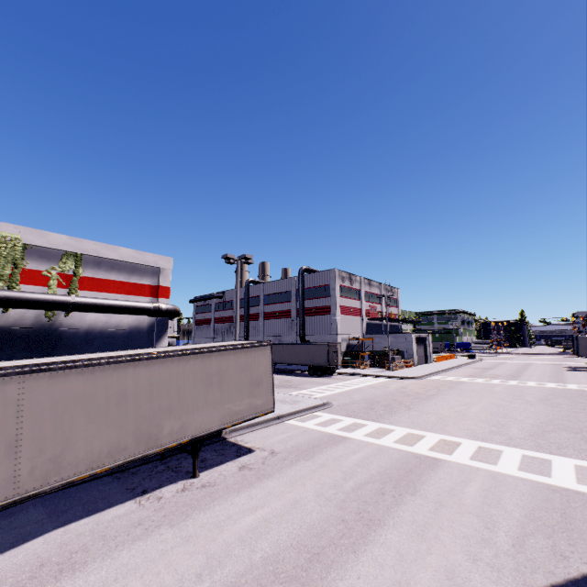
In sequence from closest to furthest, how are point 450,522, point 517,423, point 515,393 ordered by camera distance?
point 450,522, point 517,423, point 515,393

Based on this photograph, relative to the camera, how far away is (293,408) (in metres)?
17.5

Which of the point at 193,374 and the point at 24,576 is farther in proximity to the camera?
the point at 193,374

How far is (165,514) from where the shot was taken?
7.35 meters

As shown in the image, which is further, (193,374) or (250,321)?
(250,321)

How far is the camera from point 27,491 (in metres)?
6.28

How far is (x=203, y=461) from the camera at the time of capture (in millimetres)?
10539

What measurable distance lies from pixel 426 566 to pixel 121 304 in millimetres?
20735

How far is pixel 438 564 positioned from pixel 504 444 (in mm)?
8639

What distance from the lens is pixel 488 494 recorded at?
26.5ft

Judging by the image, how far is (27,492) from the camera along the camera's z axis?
247 inches

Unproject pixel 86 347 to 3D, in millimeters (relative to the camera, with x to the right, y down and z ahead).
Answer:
(-13686, 3551, 19422)

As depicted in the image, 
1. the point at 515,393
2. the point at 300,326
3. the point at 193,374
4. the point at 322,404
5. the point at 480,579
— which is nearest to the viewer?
the point at 480,579

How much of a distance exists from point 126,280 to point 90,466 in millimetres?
17164

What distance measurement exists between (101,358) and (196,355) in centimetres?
271

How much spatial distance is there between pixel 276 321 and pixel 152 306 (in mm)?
31899

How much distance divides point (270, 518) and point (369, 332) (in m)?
46.3

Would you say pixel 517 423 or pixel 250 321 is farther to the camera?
pixel 250 321

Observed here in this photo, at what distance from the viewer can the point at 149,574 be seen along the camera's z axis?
5.43 metres

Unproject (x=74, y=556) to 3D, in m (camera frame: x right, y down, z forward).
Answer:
(-4.42, 5.31, 5.93)

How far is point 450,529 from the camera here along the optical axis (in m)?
6.61

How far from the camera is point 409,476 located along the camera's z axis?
9.21m

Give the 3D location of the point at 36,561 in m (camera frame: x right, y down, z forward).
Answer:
(-5.12, 5.34, 5.84)
